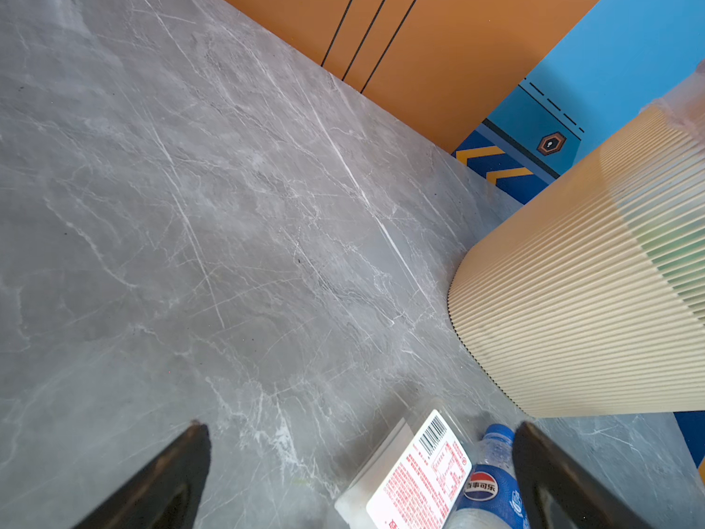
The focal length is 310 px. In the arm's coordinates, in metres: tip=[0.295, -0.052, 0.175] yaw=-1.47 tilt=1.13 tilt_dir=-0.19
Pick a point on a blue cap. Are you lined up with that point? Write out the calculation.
Blue cap: pixel (497, 428)
Going straight down, the gripper lands at: (230, 468)
Offset right in the image ≈ 0.247 m
Offset up in the image ≈ 0.033 m
Image right, in the arm's axes = (cos(yaw), sin(yaw)) = (cos(-1.47), sin(-1.47)) = (0.101, -0.995)
Image up, in the arm's axes = (-sin(yaw), cos(yaw)) = (0.995, 0.101)
Move = offset right * image right + offset up * image up = 0.247 * (0.101, -0.995) + 0.033 * (0.995, 0.101) = (0.058, -0.242) m
New position = tip + move = (0.295, -0.052) + (0.058, -0.242) = (0.353, -0.294) m
Length of the move = sqrt(0.058^2 + (-0.242)^2) = 0.249 m
Lined up (within 0.02 m)? 0.249 >= 0.02, so no
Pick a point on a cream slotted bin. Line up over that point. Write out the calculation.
Cream slotted bin: pixel (641, 297)
Going straight down, the gripper lands at: (230, 468)
Offset right in the image ≈ 0.239 m
Offset up in the image ≈ 0.100 m
Image right, in the arm's axes = (cos(yaw), sin(yaw)) = (cos(-1.47), sin(-1.47)) = (0.101, -0.995)
Image up, in the arm's axes = (-sin(yaw), cos(yaw)) = (0.995, 0.101)
Move = offset right * image right + offset up * image up = 0.239 * (0.101, -0.995) + 0.100 * (0.995, 0.101) = (0.124, -0.228) m
New position = tip + move = (0.295, -0.052) + (0.124, -0.228) = (0.419, -0.280) m
Length of the move = sqrt(0.124^2 + (-0.228)^2) = 0.260 m
Lined up to begin with (within 0.02 m)? 0.260 >= 0.02, so no
